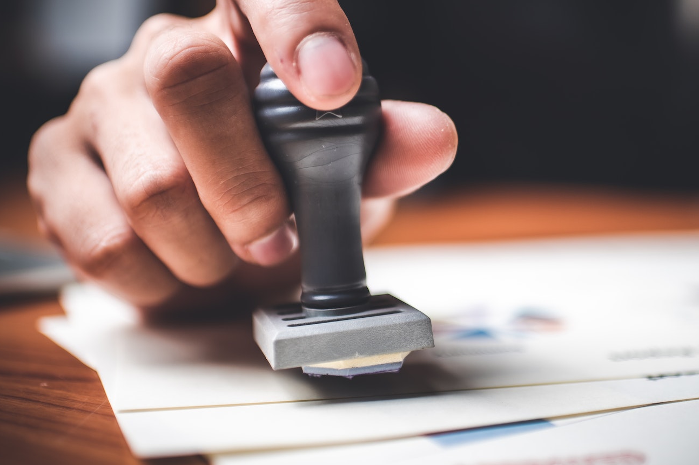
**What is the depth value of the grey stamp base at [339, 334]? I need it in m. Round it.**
Roughly 0.21 m.

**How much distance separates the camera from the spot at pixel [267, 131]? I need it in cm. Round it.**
About 22 cm.

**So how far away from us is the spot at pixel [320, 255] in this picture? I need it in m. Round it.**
Close to 0.22 m.

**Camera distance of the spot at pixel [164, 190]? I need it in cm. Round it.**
I'd estimate 24 cm.

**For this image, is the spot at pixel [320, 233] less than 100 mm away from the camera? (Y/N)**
N

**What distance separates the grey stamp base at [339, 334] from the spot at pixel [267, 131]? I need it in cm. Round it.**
It comes to 5 cm.

